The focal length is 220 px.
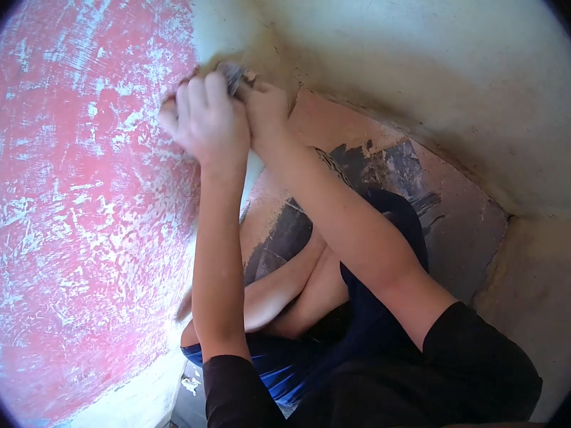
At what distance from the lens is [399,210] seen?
30.4 cm

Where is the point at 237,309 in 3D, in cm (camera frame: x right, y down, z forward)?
(-6.7, 13.5, 28.7)

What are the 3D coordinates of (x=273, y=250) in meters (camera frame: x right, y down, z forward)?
(-0.030, 0.096, 0.563)

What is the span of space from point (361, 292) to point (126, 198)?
40.1cm

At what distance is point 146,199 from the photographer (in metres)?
0.244

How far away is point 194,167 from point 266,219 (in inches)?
11.43

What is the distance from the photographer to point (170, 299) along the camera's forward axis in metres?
0.400

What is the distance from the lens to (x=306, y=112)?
517 millimetres

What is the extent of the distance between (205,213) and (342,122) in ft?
1.337

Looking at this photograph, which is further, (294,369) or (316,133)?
(316,133)

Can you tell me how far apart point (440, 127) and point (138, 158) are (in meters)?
0.489

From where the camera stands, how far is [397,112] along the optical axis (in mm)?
376

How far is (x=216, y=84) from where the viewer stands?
0.193m

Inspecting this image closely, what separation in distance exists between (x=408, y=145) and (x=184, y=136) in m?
0.481

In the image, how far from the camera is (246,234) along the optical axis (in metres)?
0.582

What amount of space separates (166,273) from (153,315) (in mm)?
109

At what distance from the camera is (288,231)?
55.3 centimetres

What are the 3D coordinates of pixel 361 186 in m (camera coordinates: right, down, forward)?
(0.180, -0.066, 0.496)

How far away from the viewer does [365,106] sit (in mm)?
434
